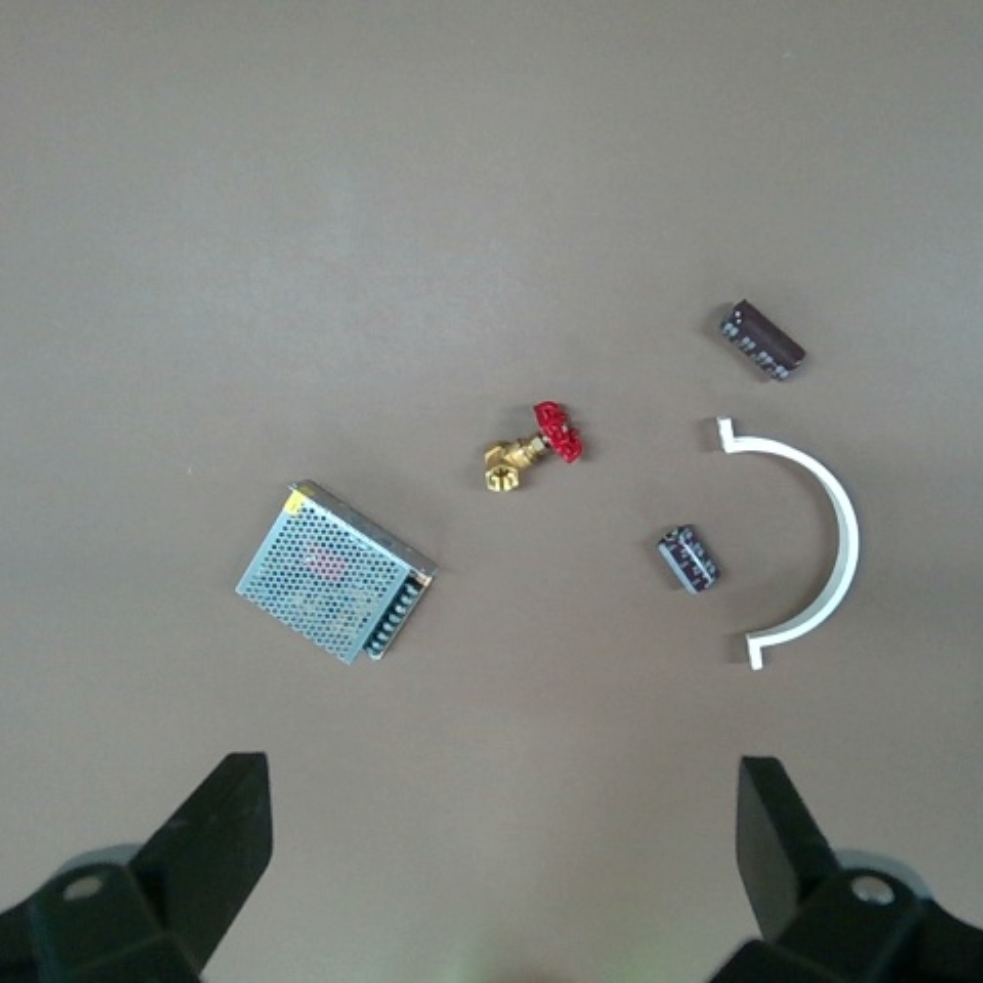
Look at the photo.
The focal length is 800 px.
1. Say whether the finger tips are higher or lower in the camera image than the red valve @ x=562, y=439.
lower
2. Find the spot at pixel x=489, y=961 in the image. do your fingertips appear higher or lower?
higher
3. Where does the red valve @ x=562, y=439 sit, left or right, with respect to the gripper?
right
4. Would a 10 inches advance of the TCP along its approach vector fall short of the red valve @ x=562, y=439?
yes
